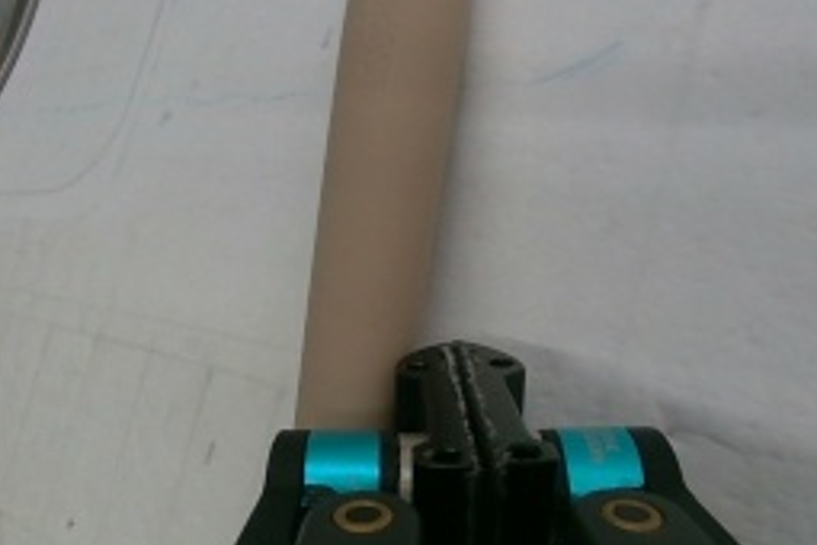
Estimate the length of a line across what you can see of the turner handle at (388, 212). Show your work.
Real size ≈ 2.0 cm
Edges: (322, 203), (439, 219)
Apparent size = sqrt((439 - 322)^2 + (219 - 203)^2) = 118 px
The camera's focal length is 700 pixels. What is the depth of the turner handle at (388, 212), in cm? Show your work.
Depth = focal length * real size / apparent size = 700 * 2.0 / 118 = 11.9 cm
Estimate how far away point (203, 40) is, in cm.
15.9
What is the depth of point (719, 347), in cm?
9.6
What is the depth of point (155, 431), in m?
0.143
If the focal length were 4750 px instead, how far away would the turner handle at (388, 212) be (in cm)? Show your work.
Depth = focal length * real size / apparent size = 4750 * 2.0 / 118 = 80.5 cm
